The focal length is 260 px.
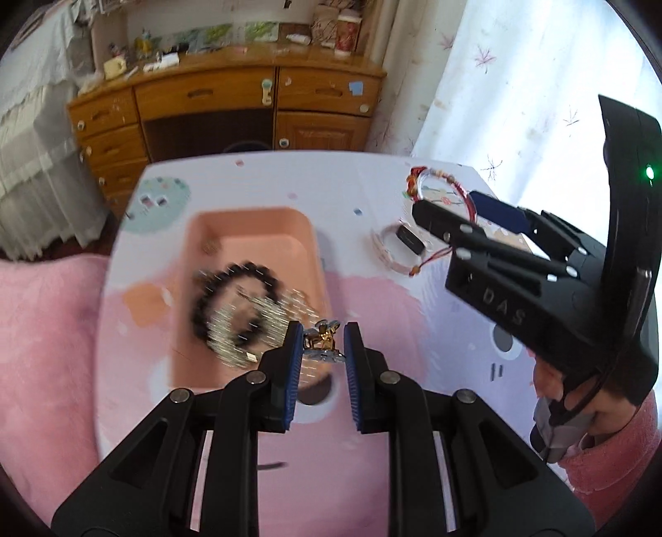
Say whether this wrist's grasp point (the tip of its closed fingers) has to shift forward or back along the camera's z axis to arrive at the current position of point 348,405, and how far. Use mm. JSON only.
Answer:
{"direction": "forward", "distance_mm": 72}

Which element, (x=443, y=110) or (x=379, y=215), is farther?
(x=443, y=110)

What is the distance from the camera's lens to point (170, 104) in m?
0.61

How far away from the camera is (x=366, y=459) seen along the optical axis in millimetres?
174

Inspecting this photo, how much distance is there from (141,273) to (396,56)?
0.88 metres

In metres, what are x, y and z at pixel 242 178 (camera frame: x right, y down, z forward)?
(-0.121, -0.119, 0.347)

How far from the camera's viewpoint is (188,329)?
0.20 m

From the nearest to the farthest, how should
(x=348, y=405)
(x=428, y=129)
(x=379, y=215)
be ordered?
(x=348, y=405), (x=379, y=215), (x=428, y=129)

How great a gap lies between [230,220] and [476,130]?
1.827 feet

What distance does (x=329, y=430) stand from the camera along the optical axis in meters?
0.19

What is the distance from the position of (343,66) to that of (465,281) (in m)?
0.80

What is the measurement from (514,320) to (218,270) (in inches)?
10.29

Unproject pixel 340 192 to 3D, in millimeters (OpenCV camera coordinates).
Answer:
(22, -96, 357)

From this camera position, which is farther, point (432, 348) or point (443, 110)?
point (443, 110)

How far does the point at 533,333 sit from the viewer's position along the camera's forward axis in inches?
2.72

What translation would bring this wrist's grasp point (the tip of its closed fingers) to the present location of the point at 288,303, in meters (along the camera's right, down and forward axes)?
(-0.036, 0.009, 0.114)

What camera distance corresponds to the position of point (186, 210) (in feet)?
0.98

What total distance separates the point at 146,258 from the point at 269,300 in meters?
0.17

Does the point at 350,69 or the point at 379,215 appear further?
the point at 350,69

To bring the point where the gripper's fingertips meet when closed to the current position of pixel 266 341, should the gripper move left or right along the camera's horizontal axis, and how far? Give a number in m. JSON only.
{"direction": "left", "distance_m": 0.052}

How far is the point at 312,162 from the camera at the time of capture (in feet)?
1.28

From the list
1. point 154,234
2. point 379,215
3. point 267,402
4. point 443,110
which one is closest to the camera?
point 267,402

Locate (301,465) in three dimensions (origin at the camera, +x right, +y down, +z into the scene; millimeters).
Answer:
(-21, 179, 165)

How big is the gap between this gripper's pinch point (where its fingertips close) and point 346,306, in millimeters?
132

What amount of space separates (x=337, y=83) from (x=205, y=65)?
42.4 cm

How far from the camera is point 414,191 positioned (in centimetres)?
16.4

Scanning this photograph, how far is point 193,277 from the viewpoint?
0.23m
